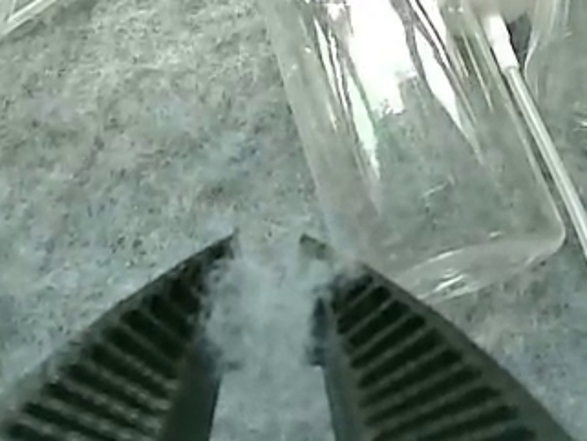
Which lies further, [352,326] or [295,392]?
[295,392]

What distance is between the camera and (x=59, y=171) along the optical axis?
183 mm

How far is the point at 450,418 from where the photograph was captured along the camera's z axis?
9.4cm

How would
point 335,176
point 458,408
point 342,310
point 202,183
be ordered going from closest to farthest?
point 458,408 < point 342,310 < point 335,176 < point 202,183

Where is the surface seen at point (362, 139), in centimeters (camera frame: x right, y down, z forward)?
(1.3, -1.5, 15.6)

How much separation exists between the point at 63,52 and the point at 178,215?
5.1cm

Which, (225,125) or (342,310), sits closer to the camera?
(342,310)

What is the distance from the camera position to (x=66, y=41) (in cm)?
19.5

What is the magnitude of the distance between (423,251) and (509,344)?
0.115ft

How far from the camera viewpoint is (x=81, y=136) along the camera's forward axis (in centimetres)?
18.6

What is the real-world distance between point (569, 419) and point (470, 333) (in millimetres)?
24

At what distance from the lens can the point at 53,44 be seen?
195 mm

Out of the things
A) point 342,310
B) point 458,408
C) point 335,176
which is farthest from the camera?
point 335,176

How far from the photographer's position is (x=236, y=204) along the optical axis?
18.1cm

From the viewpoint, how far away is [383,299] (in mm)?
119

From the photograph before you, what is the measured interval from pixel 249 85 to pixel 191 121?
0.016m

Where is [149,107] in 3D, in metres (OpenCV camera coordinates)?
(-0.033, -0.026, 0.189)

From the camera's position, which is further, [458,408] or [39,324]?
[39,324]

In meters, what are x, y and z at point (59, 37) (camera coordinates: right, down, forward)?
(-0.056, -0.044, 0.195)

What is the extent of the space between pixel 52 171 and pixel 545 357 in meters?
0.112

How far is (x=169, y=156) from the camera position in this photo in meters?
0.185

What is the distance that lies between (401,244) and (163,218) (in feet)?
0.183

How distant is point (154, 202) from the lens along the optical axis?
18.1cm
